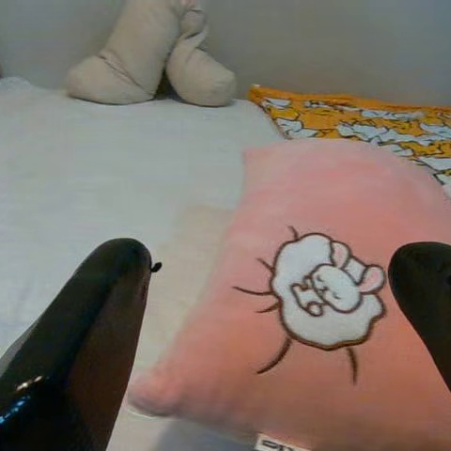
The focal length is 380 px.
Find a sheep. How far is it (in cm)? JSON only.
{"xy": [323, 292], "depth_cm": 22.9}
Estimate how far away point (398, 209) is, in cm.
29.7
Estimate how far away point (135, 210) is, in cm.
53.2
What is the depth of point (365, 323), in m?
0.215
